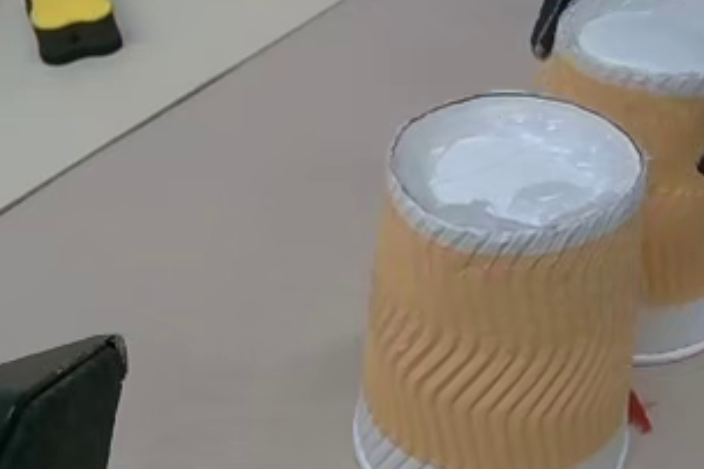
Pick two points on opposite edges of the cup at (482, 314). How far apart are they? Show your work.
Real size ~ 5.7 cm
Edges: (371, 306), (633, 325)
Apparent size = sqrt((633 - 371)**2 + (325 - 306)**2) = 263 px
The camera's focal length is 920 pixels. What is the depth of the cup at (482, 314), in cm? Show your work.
Depth = focal length * real size / apparent size = 920 * 5.7 / 263 = 19.9 cm
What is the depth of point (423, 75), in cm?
38.1
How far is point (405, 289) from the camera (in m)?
0.191
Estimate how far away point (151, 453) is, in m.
0.243
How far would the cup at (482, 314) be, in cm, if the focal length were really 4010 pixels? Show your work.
Depth = focal length * real size / apparent size = 4010 * 5.7 / 263 = 86.9 cm
